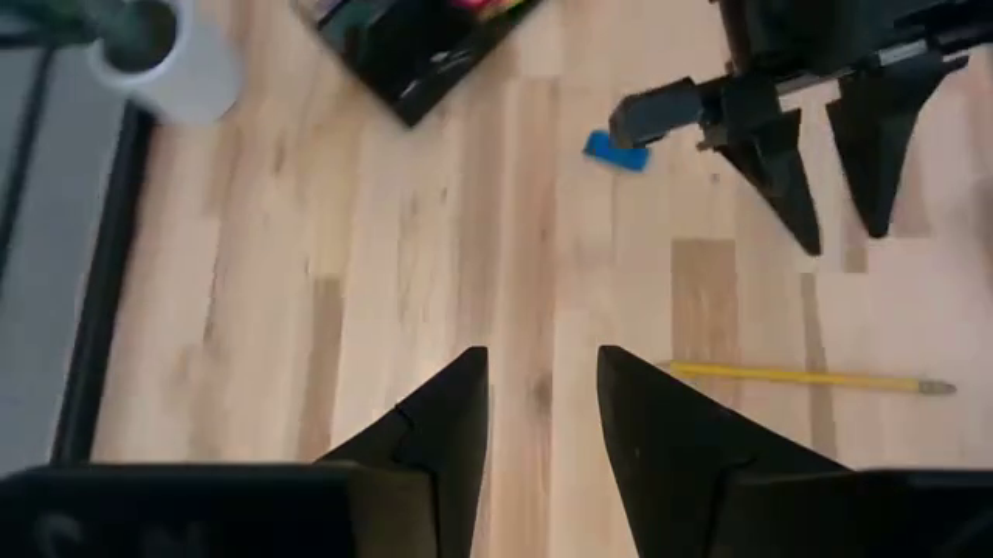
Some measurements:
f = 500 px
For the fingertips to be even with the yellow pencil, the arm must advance 19.4cm.
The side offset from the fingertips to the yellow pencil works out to 27.2cm right.
